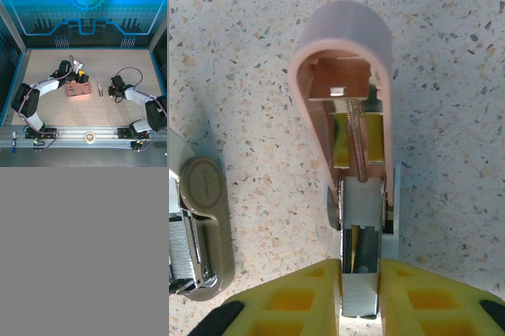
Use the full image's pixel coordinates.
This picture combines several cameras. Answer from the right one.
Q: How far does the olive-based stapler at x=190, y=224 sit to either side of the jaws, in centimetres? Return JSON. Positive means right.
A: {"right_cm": -7.1}
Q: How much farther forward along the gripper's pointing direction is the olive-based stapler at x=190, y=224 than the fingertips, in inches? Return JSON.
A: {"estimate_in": 1.0}
